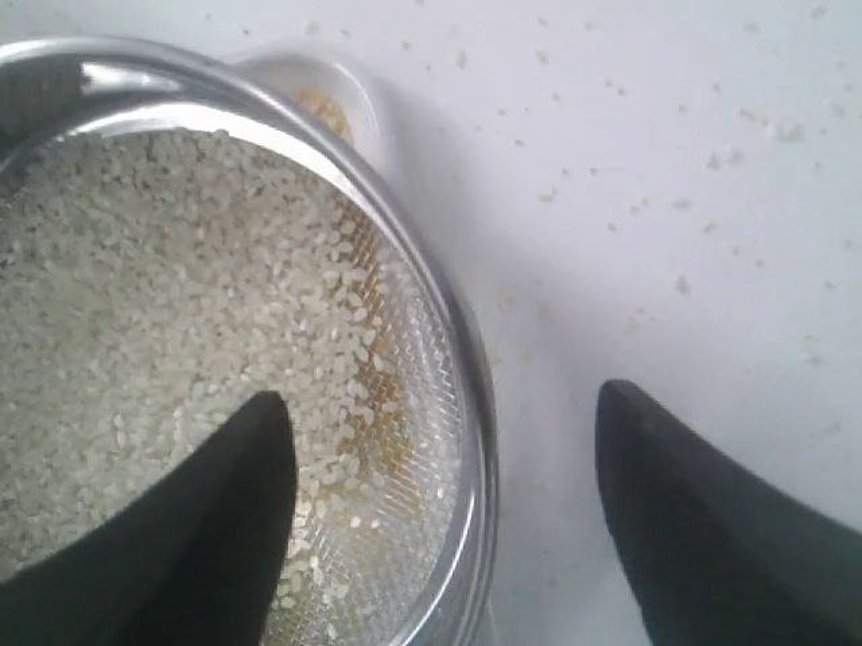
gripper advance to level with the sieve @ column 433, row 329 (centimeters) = 5.3
